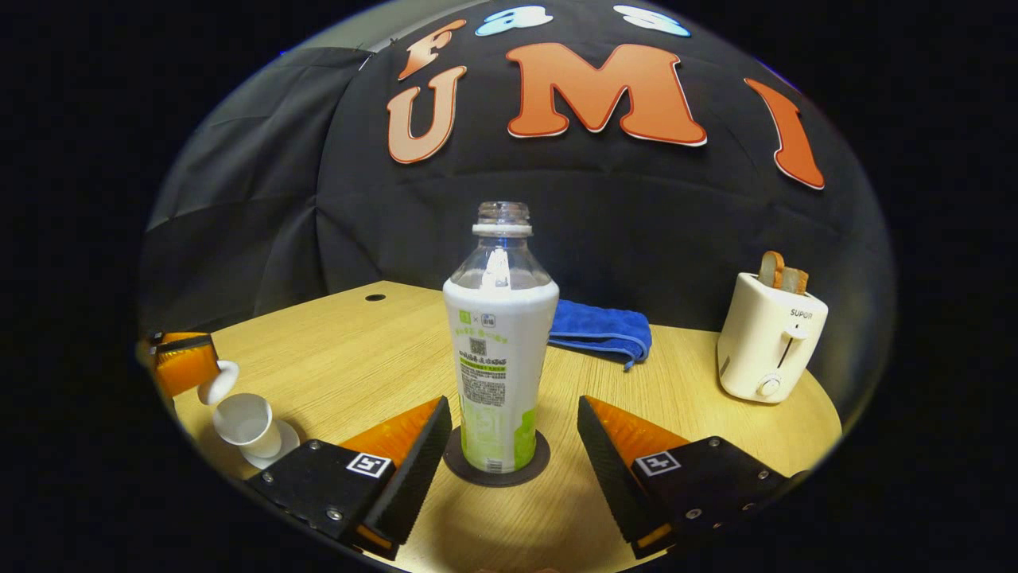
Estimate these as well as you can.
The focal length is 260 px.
| the bottle breadth | 5 cm |
| measured depth of the wooden table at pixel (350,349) | 32 cm |
| the wooden table–the bottle at pixel (499,334) distance | 33 cm |
